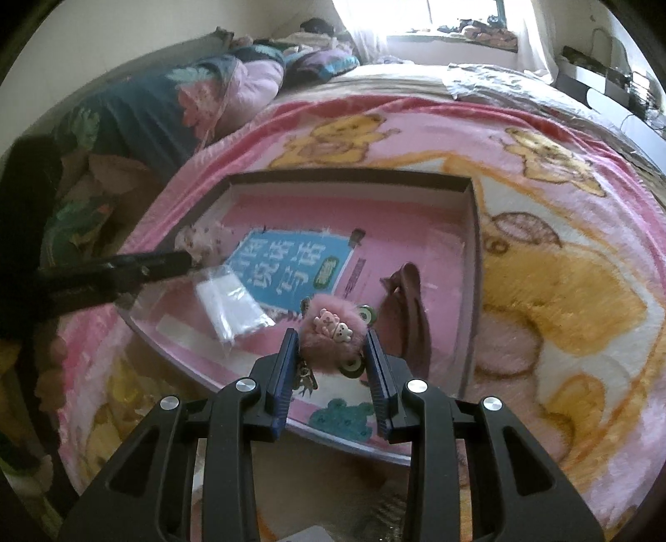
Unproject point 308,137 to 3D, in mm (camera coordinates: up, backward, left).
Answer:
(246, -424, 44)

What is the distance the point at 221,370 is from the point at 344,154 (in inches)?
12.50

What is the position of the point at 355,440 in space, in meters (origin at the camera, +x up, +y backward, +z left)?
(-0.097, -0.124, -0.013)

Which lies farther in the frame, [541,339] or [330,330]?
[541,339]

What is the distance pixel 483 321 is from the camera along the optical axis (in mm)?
157

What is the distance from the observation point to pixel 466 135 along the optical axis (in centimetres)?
33.3

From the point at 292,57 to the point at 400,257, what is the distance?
4.171 ft

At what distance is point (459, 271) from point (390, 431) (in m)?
0.151

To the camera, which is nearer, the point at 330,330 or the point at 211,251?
the point at 330,330

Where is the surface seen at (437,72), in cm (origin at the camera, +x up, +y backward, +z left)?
(89.6, -82.1, -47.5)

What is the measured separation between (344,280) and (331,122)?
402 millimetres

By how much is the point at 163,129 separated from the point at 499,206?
0.548 meters

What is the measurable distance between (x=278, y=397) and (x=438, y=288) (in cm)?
14.2

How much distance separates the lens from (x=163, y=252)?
0.142 m

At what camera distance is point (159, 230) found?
34.5cm

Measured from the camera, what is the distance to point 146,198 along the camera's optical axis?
1.523 feet

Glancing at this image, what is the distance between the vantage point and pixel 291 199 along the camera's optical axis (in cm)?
29.1

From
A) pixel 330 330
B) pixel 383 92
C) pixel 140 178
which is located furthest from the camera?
pixel 383 92

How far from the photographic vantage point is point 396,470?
10.8 cm

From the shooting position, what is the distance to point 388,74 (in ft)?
2.722

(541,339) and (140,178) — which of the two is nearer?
(541,339)

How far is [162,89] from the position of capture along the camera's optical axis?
32.3 centimetres

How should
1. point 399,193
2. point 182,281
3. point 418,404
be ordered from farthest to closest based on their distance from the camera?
point 399,193 → point 182,281 → point 418,404
